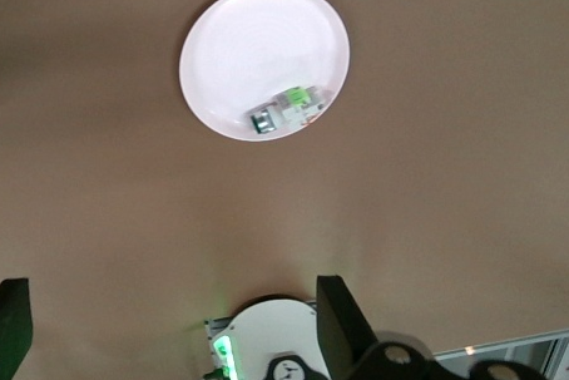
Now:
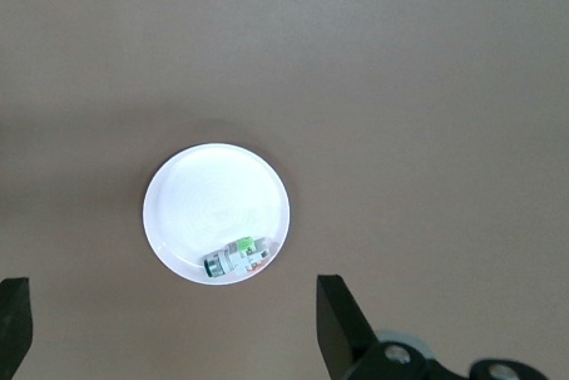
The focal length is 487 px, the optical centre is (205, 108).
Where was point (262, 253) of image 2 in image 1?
[319, 106]
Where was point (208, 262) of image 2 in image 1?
[257, 119]
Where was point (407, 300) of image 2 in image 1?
[456, 133]
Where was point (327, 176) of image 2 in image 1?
[391, 11]
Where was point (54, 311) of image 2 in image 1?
[83, 183]
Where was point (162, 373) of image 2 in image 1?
[204, 225]
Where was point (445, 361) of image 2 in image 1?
[480, 183]
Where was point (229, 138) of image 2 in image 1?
out of view
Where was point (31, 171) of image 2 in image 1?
[31, 34]
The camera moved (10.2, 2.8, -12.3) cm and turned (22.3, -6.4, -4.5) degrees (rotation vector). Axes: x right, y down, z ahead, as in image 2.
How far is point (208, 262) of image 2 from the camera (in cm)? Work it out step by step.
In image 1: (257, 119)
Lens distortion: small
Without the rotation = (257, 119) rotated by (-22.3, 6.4, 4.5) degrees = (312, 330)
Parallax in x = 312 - 208 = 104 px
Pixels from centre = 312 - 205 = 107 px
Depth = (focal length · move right - pixels from centre · move ahead) / parallax = (487 · 10.2 - 107 · (-12.3)) / 104 = (4967.4 - (-1316.1)) / 104 = 6283.5 / 104 = 60.4 cm
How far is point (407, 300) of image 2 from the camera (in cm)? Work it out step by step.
In image 1: (456, 133)
Lens distortion: small
Without the rotation = (456, 133) rotated by (-22.3, 6.4, 4.5) degrees = (554, 375)
Parallax in x = 554 - 407 = 147 px
Pixels from centre = 554 - 205 = 349 px
Depth = (focal length · move right - pixels from centre · move ahead) / parallax = (487 · 10.2 - 349 · (-12.3)) / 147 = (4967.4 - (-4292.7)) / 147 = 9260.1 / 147 = 63.0 cm
